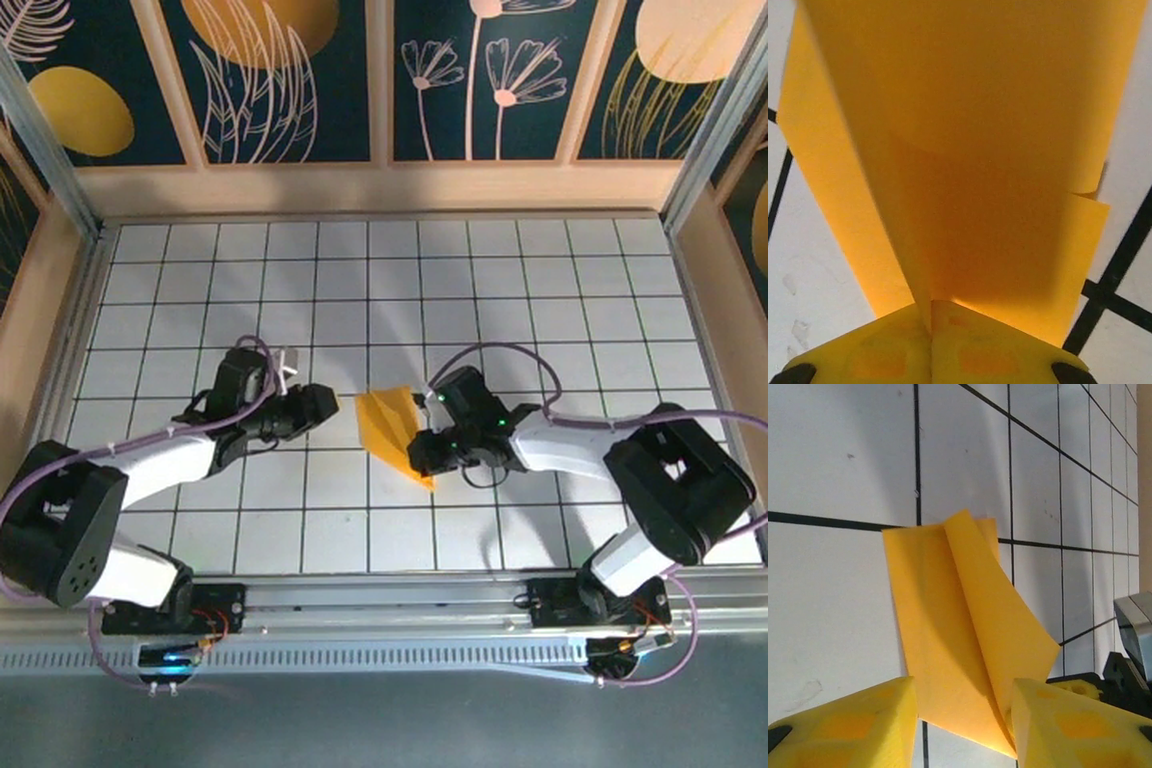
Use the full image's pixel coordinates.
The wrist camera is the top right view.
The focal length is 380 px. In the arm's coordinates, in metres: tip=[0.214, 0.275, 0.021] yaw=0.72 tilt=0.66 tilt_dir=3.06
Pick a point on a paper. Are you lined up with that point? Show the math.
Paper: at (980, 140)
Spot straight below the gripper: (949, 309)
Gap right in the picture ≈ 0.013 m
Gap up in the picture ≈ 0.044 m
Picture right, in the arm's axes = (cos(yaw), sin(yaw)) = (cos(0.72), sin(0.72)) = (0.752, 0.659)
Picture up, in the arm's axes = (-sin(yaw), cos(yaw)) = (-0.659, 0.752)
Move = gap right * picture right + gap up * picture up = 0.013 * (0.752, 0.659) + 0.044 * (-0.659, 0.752) = (-0.019, 0.042) m
Goal = tip + move = (0.214, 0.275) + (-0.019, 0.042) = (0.195, 0.317) m
Length of the move = sqrt((-0.019)^2 + 0.042^2) = 0.046 m
Lined up (within 0.02 m)? 0.046 >= 0.02, so no
